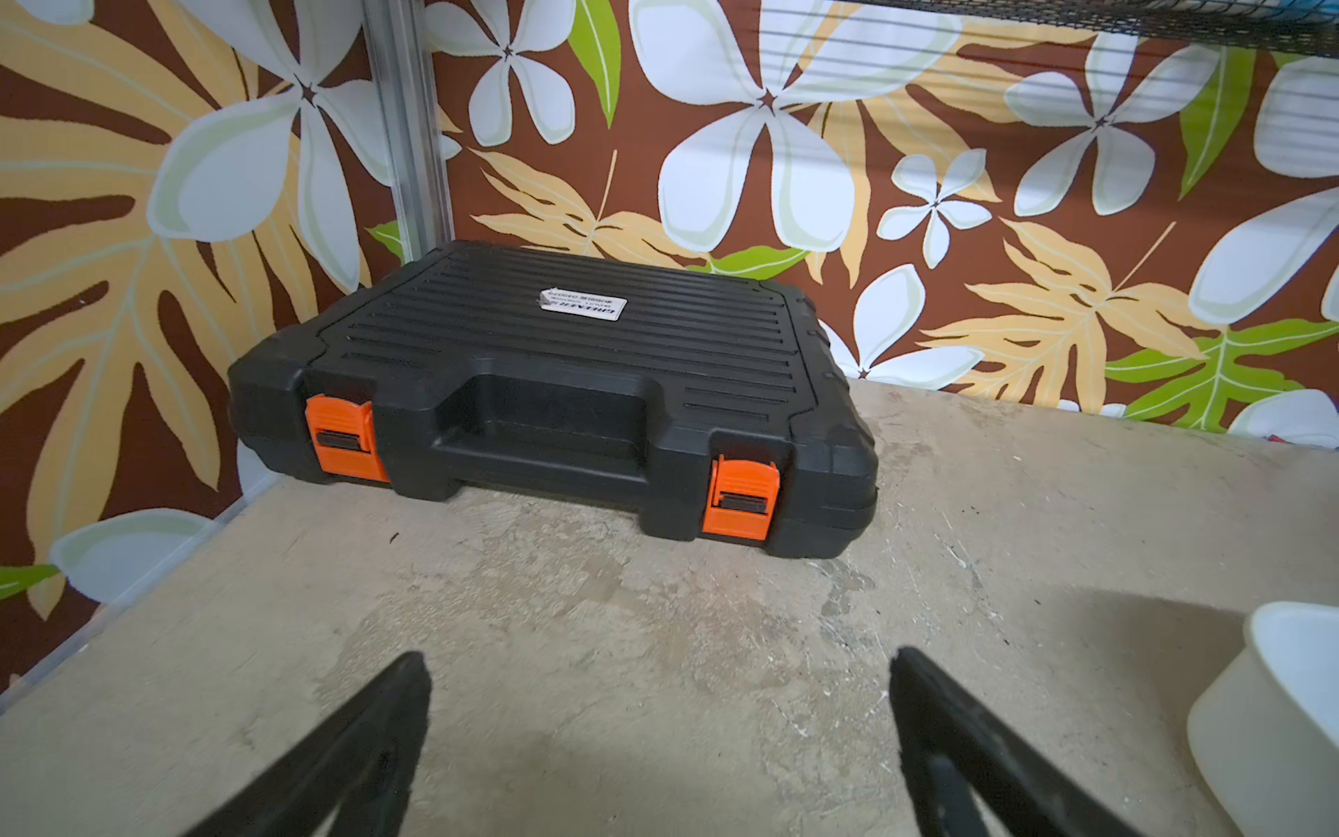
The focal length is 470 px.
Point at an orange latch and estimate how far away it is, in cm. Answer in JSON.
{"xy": [337, 420], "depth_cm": 25.1}
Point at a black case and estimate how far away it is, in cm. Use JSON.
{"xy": [523, 396], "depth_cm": 28.0}
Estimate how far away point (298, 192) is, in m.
0.34
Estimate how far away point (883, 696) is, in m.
0.22
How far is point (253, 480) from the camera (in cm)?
33.7
